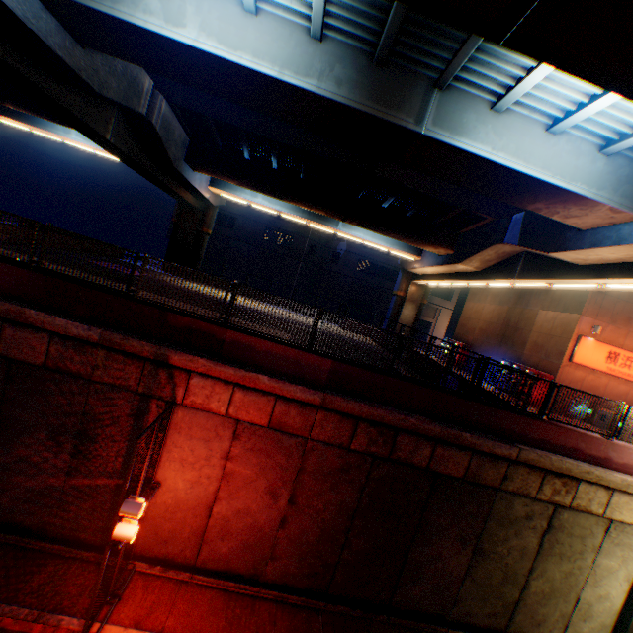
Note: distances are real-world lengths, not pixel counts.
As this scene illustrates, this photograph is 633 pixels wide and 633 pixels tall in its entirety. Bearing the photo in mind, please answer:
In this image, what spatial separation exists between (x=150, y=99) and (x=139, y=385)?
43.8 ft

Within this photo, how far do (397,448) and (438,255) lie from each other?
1707 centimetres

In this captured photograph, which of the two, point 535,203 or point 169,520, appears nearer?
point 169,520

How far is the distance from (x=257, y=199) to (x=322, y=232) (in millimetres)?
19356

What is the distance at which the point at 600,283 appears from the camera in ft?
40.0

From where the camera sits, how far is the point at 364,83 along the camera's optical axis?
8.55 metres

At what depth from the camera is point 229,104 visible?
15500 millimetres

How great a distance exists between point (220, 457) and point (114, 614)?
13.5ft

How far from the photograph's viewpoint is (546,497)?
382 inches

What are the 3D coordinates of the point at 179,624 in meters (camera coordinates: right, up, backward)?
(-3.41, -7.66, -7.87)

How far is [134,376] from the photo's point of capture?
843 centimetres

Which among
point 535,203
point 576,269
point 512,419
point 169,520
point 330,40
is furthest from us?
point 576,269

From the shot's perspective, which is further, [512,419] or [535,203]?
[535,203]

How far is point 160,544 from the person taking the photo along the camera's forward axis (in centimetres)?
902

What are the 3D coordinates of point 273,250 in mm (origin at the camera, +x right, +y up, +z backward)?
(-5488, 8390, -40375)

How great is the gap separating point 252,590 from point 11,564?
6.24m

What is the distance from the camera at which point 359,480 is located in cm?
927

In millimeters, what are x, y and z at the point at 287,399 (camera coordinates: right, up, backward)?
(-811, -2295, -8797)

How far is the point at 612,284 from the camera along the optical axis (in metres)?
11.8

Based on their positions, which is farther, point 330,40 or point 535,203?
point 535,203

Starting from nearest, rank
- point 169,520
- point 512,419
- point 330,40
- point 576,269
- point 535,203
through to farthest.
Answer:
point 330,40, point 169,520, point 512,419, point 535,203, point 576,269

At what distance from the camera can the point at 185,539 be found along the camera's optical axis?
9.08 meters

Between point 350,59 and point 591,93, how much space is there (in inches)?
238
